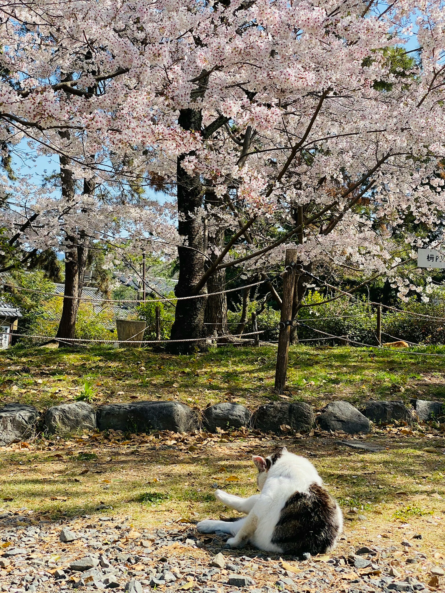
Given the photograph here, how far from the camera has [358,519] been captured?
364 cm

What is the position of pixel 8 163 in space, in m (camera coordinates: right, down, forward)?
(-5.59, -3.47, 13.22)

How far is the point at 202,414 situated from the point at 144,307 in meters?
8.80

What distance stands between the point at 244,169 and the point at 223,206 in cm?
447

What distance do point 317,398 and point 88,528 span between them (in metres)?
4.25

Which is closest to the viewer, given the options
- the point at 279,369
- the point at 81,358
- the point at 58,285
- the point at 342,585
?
the point at 342,585

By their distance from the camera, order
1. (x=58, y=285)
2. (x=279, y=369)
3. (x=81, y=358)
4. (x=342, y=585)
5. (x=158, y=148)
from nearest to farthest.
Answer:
(x=342, y=585) → (x=158, y=148) → (x=279, y=369) → (x=81, y=358) → (x=58, y=285)

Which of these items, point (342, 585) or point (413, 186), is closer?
point (342, 585)

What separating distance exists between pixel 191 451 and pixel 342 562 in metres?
2.78

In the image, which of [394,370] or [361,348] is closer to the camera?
[394,370]

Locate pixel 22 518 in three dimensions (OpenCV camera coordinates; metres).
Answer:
(-1.41, 1.56, 3.57)

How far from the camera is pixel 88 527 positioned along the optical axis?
11.0 feet

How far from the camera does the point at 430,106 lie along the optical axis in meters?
7.28

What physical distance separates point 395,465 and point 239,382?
109 inches

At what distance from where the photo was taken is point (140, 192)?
12.6 metres

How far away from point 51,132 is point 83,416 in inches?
155

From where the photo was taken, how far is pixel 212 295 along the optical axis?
9.66 metres

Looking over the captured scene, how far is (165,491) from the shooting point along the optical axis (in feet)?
13.7

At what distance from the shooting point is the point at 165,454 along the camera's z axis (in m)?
5.32

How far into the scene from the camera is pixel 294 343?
468 inches

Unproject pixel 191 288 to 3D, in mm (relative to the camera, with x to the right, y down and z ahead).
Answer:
(-528, -140, 8570)

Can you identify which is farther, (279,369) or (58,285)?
(58,285)

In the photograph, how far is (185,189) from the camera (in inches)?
355
